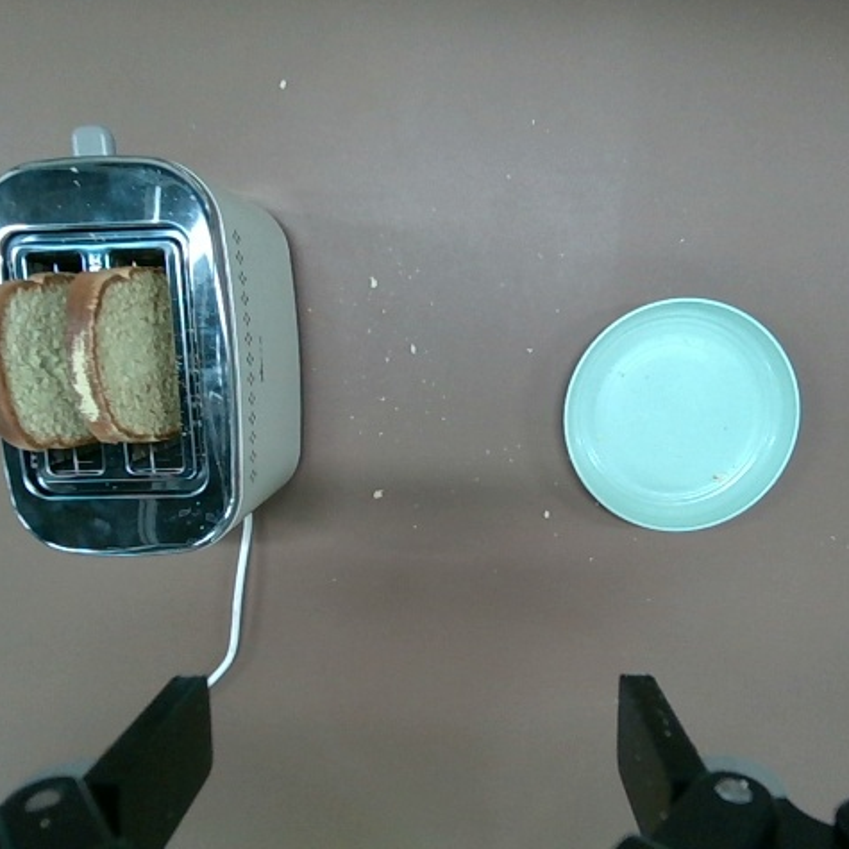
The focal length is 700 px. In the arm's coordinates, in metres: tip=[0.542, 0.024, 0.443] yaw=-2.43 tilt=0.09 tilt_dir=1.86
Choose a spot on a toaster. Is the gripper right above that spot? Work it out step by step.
Toaster: pixel (93, 210)
Where the gripper would land: (467, 409)
Gap right in the picture ≈ -0.217 m
Gap up in the picture ≈ 0.150 m
Picture right, in the arm's axes = (cos(yaw), sin(yaw)) = (cos(-2.43), sin(-2.43)) = (-0.757, -0.653)
Picture up, in the arm's axes = (-sin(yaw), cos(yaw)) = (0.653, -0.757)
Move = gap right × picture right + gap up × picture up = -0.217 × (-0.757, -0.653) + 0.150 × (0.653, -0.757) = (0.262, 0.028) m
New position = tip + move = (0.542, 0.024) + (0.262, 0.028) = (0.804, 0.052) m
Distance to move = √(0.262² + 0.028²) = 0.263 m
Lined up (within 0.02 m)? 0.263 ≥ 0.02, so no
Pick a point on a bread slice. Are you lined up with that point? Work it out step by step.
Bread slice: pixel (122, 347)
Where the gripper would land: (467, 409)
Gap right in the picture ≈ -0.194 m
Gap up in the picture ≈ 0.069 m
Picture right, in the arm's axes = (cos(yaw), sin(yaw)) = (cos(-2.43), sin(-2.43)) = (-0.757, -0.653)
Picture up, in the arm's axes = (-sin(yaw), cos(yaw)) = (0.653, -0.757)
Move = gap right × picture right + gap up × picture up = -0.194 × (-0.757, -0.653) + 0.069 × (0.653, -0.757) = (0.192, 0.074) m
New position = tip + move = (0.542, 0.024) + (0.192, 0.074) = (0.734, 0.098) m
Distance to move = √(0.192² + 0.074²) = 0.206 m
Lined up (within 0.02 m)? 0.206 ≥ 0.02, so no
